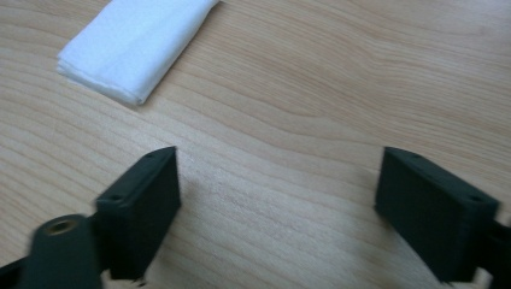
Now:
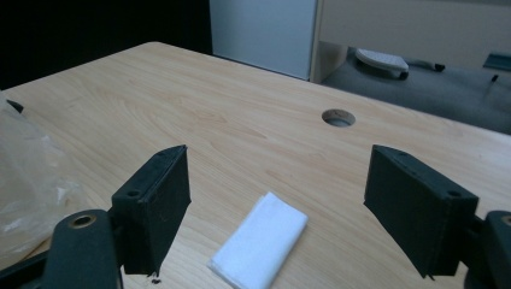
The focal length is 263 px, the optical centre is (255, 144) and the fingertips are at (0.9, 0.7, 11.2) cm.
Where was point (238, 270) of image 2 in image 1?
[100, 64]
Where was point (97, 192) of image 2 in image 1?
out of view
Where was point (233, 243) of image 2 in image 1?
[93, 32]
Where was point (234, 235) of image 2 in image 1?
[90, 23]
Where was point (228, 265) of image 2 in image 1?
[86, 61]
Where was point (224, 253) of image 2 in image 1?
[78, 45]
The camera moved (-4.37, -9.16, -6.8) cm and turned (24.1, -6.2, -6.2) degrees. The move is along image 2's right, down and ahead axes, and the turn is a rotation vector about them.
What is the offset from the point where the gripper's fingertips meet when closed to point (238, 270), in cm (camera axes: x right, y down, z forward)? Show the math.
In image 1: (100, 64)
Lens distortion: small
Corrected for the turn = (100, 64) rotated by (-24.1, 6.2, 6.2) degrees = (145, 165)
Disparity in y = 165 - 270 = -105 px
Pixels from centre = 165 - 144 = 21 px
Depth = (focal length * move down - pixels from centre * move ahead) / disparity = (263 * (-9.16) - 21 * (-6.8)) / (-105) = (-2409.08 - (-142.8)) / (-105) = -2266.28 / (-105) = 21.6 cm
Right of the camera = (x - centre x) * depth / focal length = (238 - 255) * 21.6 / 263 = -1.4 cm
Down from the camera = (y - centre y) * depth / focal length = (270 - 144) * 21.6 / 263 = 10.3 cm
From the fingertips = (right, down, depth) - fingertips = (-1.4, 10.3, 21.6) - (0.9, 0.7, 11.2) = (-2.3, 9.6, 10.4) cm
Between the fingers? no
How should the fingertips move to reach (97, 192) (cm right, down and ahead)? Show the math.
In image 1: out of view, so can't triangulate
Depth by eye: about 29.2 cm
Right of the camera: about -17.7 cm
Down from the camera: about 5.4 cm
From the fingertips = (right, down, depth) - fingertips = (-17.7, 5.4, 29.2) - (0.9, 0.7, 11.2) = (-18.6, 4.7, 18.0) cm
Between the fingers? no
